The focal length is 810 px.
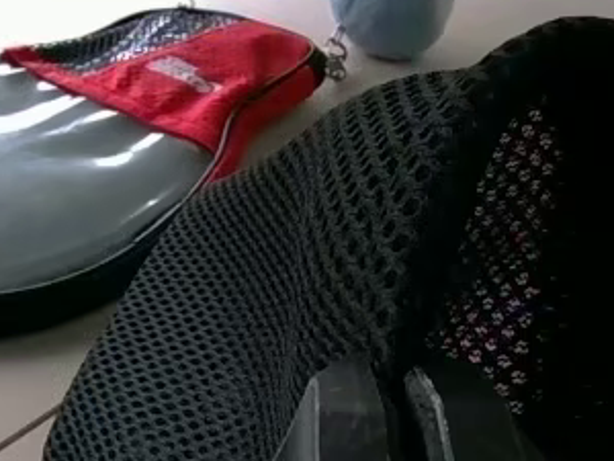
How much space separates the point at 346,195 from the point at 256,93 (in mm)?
257

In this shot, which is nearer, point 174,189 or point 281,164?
point 281,164

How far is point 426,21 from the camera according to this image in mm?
438

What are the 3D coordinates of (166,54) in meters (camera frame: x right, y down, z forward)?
(-0.064, -0.080, 0.382)

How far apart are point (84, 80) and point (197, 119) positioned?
5.9 cm

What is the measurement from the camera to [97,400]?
0.530 ft

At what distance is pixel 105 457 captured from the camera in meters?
0.155

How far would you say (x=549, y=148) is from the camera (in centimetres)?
12.4

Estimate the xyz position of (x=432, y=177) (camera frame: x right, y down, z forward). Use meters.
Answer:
(0.016, -0.006, 0.103)

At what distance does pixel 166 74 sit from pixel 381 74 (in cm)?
12.8

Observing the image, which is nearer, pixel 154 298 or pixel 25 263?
pixel 154 298

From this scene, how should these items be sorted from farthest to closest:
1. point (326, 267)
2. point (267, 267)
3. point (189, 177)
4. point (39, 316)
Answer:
point (189, 177) → point (39, 316) → point (267, 267) → point (326, 267)

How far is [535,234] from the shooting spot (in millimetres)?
126

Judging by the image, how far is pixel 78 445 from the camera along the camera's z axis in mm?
160

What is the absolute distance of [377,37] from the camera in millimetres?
445

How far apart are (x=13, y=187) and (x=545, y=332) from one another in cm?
22.5

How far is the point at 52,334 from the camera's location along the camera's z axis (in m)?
0.259

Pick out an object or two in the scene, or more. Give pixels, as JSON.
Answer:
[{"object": "black drawstring pouch", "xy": [477, 246]}]
